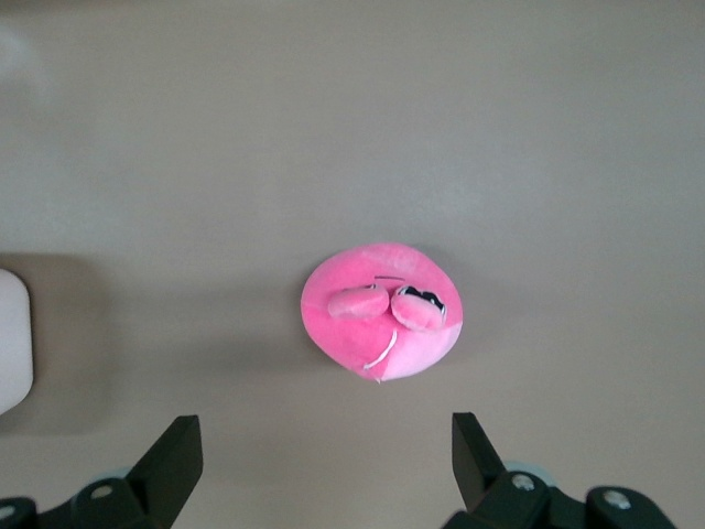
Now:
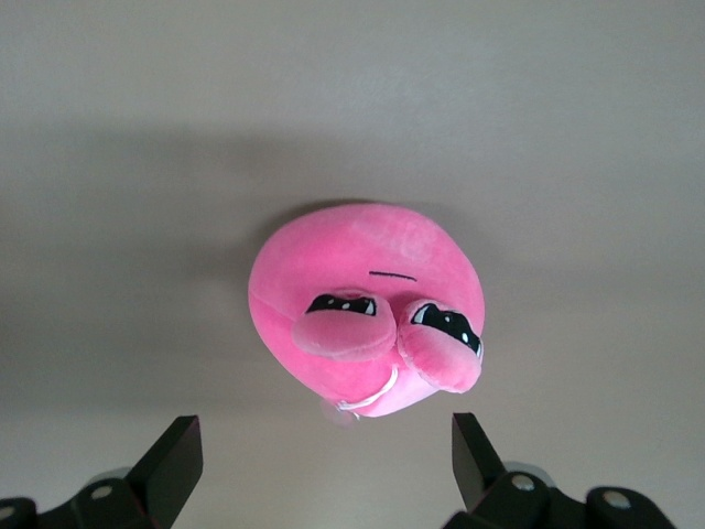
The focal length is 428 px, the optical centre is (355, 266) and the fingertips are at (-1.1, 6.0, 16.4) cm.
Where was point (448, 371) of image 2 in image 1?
[420, 316]
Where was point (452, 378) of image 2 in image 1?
[423, 320]
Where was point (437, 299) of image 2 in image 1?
[419, 290]
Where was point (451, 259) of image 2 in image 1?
[430, 270]
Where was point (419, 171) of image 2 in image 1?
[407, 223]
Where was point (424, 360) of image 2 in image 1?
[406, 311]
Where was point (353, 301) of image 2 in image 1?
[362, 286]
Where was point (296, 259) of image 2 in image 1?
[329, 275]
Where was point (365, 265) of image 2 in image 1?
[371, 273]
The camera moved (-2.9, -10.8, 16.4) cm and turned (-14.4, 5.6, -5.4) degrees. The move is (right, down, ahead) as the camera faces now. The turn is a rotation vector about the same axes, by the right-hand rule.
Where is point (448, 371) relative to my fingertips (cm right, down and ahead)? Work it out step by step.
Same point in image 1: (420, 316)
Lens distortion: small
Without the rotation = (420, 316) rotated by (14.4, -5.6, 5.4) degrees = (378, 212)
Shift in y = 212 - 371 = -159 px
Pixels from centre = 212 - 266 = -54 px
Depth = (focal length · move down - pixels from centre · move ahead) / shift = (428 · (-10.8) - (-54) · 16.4) / (-159) = (-4622.4 - (-885.6)) / (-159) = -3736.8 / (-159) = 23.5 cm
Right of the camera = (x - centre x) · depth / focal length = (448 - 355) · 23.5 / 428 = 5.1 cm
Down from the camera = (y - centre y) · depth / focal length = (371 - 266) · 23.5 / 428 = 5.8 cm
Offset = (right, down, depth) - fingertips = (5.1, 5.8, 23.5) - (-1.1, 6.0, 16.4) = (6.2, -0.2, 7.1) cm
Between the fingers? no
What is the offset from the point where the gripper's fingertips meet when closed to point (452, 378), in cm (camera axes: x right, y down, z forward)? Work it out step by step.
Same point in image 1: (423, 320)
Lens distortion: small
Without the rotation = (423, 320) rotated by (14.4, -5.6, 5.4) degrees = (380, 216)
Shift in y = 216 - 378 = -162 px
Pixels from centre = 216 - 266 = -50 px
Depth = (focal length · move down - pixels from centre · move ahead) / shift = (428 · (-10.8) - (-50) · 16.4) / (-162) = (-4622.4 - (-820)) / (-162) = -3802.4 / (-162) = 23.5 cm
Right of the camera = (x - centre x) · depth / focal length = (452 - 355) · 23.5 / 428 = 5.3 cm
Down from the camera = (y - centre y) · depth / focal length = (378 - 266) · 23.5 / 428 = 6.1 cm
Offset = (right, down, depth) - fingertips = (5.3, 6.1, 23.5) - (-1.1, 6.0, 16.4) = (6.4, 0.1, 7.1) cm
Between the fingers? no
